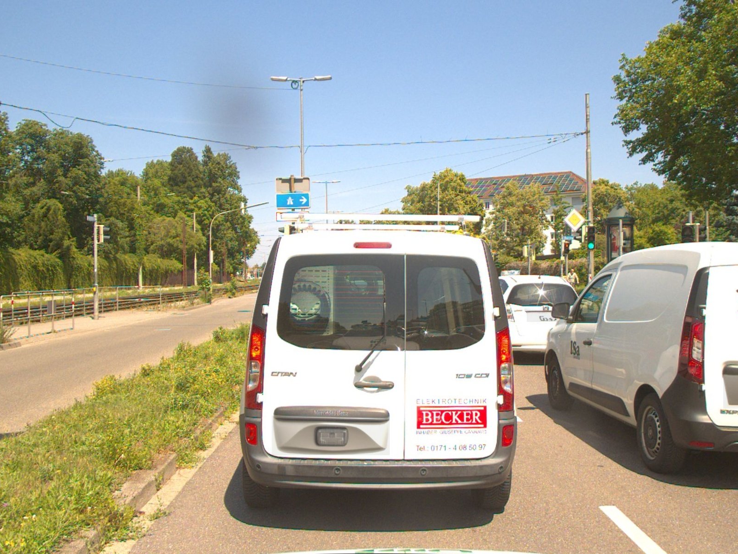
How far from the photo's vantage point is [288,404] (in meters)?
4.42

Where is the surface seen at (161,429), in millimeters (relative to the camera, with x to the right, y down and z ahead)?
(-1754, 1228, 6323)

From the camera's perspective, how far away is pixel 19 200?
63.7 meters

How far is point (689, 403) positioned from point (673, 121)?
39.5 m

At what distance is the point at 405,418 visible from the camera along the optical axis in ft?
14.2

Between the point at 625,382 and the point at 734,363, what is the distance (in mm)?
1366

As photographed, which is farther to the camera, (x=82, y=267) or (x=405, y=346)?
(x=82, y=267)

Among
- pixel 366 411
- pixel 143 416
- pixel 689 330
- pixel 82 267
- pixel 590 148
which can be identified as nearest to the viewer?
pixel 366 411

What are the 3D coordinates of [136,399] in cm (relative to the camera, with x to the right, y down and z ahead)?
(-240, 120, 770)

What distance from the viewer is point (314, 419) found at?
4.38m

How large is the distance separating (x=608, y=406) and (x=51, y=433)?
5.09 meters

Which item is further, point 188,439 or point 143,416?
point 143,416

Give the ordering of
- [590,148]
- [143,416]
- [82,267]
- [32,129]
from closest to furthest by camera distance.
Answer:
[143,416] → [590,148] → [82,267] → [32,129]

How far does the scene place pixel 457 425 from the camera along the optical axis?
4364 millimetres

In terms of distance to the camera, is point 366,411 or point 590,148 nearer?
point 366,411

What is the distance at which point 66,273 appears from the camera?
57063mm

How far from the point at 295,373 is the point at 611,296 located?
4.02m

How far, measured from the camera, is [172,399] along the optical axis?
7104 mm

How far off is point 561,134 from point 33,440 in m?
36.9

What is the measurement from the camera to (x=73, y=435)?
6.21m

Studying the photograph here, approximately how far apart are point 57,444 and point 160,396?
2053mm

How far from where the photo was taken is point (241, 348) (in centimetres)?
1281

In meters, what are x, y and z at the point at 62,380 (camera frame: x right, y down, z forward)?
(-4.54, 1.45, 11.06)
